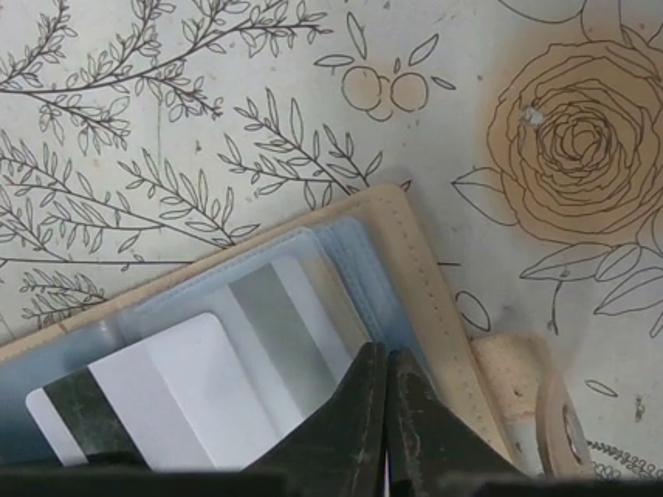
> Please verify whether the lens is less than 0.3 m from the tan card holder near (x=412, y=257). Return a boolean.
true
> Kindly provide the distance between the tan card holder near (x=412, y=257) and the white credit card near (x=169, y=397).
Somewhere around 7.1 cm.
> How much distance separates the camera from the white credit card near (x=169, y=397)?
I'd estimate 16.9 cm.
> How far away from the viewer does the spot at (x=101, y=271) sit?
About 18.2 cm.
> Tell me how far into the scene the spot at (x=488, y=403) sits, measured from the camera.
It's roughly 15.1 cm from the lens.
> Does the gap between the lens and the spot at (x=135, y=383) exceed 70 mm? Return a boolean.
true
